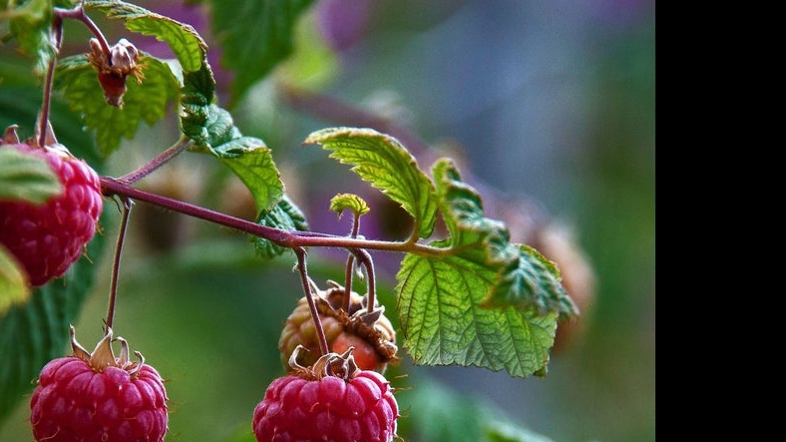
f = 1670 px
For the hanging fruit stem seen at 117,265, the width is 0.1 cm.
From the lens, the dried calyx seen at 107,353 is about 22.3 cm away.
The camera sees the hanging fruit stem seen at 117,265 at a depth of 21.3 cm.
